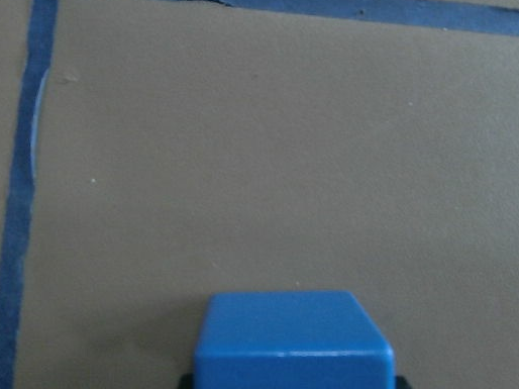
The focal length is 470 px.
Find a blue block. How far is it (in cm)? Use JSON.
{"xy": [315, 358], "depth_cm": 11.9}
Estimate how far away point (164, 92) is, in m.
0.176
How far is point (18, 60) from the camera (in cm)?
17.7
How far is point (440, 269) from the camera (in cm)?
17.2
